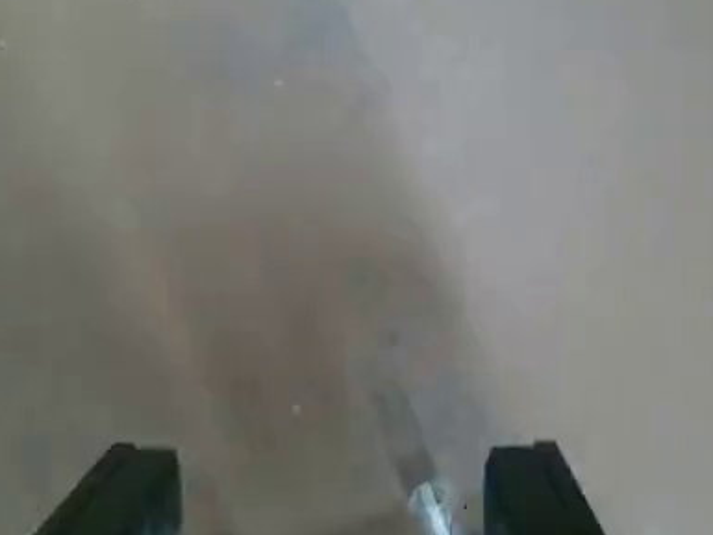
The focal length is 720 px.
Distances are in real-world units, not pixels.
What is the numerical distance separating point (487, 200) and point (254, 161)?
112mm

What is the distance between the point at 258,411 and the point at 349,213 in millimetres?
107

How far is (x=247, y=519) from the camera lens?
0.365m

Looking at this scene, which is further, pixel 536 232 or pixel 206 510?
pixel 206 510

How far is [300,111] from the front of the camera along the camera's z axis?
33.4cm

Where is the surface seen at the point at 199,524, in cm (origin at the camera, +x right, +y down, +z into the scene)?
(-7.9, 12.9, 36.7)

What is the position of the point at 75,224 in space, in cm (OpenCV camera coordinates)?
(-13.5, -2.1, 34.8)

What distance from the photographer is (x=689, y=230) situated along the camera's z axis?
331 mm

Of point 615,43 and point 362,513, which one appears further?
point 362,513

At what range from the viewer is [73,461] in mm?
367

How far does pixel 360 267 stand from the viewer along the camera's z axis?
1.126 ft

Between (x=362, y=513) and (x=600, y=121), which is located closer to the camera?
(x=600, y=121)

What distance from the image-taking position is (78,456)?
366mm

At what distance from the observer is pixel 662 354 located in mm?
341

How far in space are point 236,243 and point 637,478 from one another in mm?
227

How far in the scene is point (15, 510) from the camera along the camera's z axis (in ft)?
1.219

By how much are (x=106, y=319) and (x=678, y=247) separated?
0.277 meters

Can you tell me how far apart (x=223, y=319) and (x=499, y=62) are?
179 mm

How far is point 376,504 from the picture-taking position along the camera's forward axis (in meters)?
0.360

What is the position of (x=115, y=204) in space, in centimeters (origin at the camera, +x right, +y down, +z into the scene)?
(-11.5, -3.0, 34.6)

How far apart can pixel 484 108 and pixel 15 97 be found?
0.727 ft
